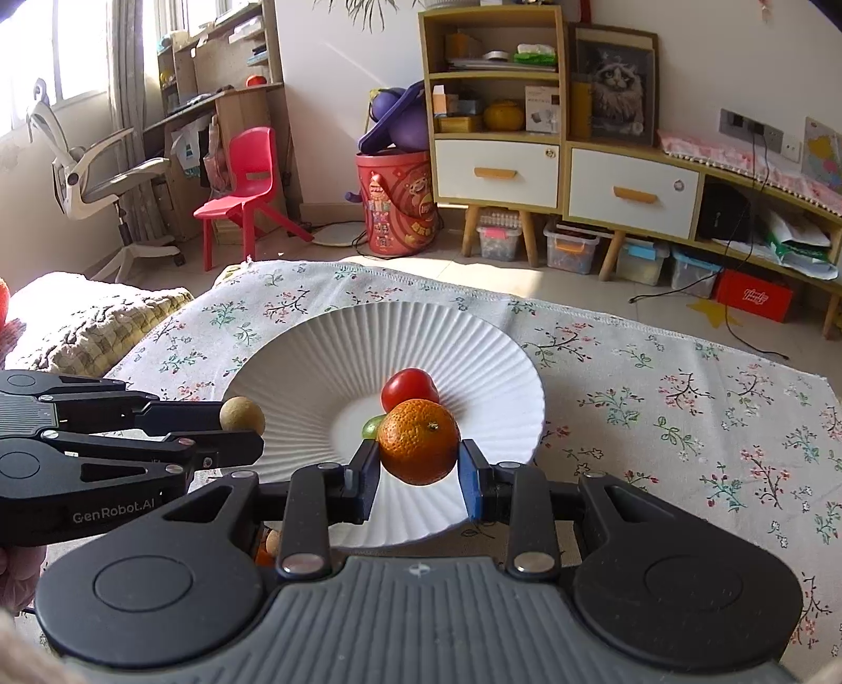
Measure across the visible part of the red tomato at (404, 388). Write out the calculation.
Actual size ~ 3.4 cm
Opposite edges: (382, 393), (433, 383)
Size in pixels = sqrt((433 - 382)**2 + (393 - 383)**2) = 52 px
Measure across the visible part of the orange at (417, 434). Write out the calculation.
Actual size ~ 3.0 cm
Opposite edges: (412, 399), (426, 484)
Size in pixels = sqrt((426 - 412)**2 + (484 - 399)**2) = 86 px
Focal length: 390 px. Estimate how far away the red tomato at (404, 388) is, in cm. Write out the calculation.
Distance from the camera = focal length * actual size / size in pixels = 390 * 3.4 / 52 = 25.5 cm
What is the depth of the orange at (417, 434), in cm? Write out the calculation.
Distance from the camera = focal length * actual size / size in pixels = 390 * 3.0 / 86 = 13.6 cm
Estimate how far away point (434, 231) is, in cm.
128.7
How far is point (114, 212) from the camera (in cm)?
129.9
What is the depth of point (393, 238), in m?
1.243
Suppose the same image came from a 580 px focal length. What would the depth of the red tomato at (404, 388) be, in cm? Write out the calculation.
Distance from the camera = focal length * actual size / size in pixels = 580 * 3.4 / 52 = 37.9 cm
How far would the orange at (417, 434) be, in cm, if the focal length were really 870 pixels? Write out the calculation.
Distance from the camera = focal length * actual size / size in pixels = 870 * 3.0 / 86 = 30.3 cm
